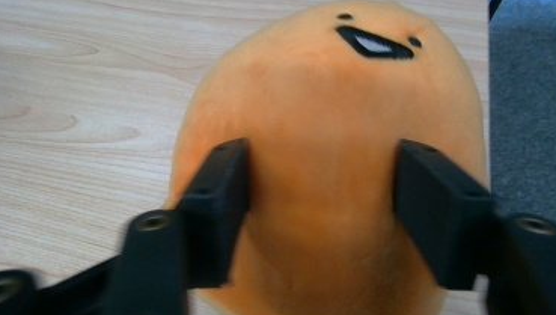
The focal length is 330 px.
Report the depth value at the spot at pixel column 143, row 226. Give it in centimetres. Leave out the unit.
6.7
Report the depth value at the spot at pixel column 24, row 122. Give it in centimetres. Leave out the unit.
23.9
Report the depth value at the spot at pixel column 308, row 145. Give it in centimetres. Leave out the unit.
10.2
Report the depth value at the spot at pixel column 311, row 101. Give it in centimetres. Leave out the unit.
10.6
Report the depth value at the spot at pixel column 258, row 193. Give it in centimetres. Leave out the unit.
11.0
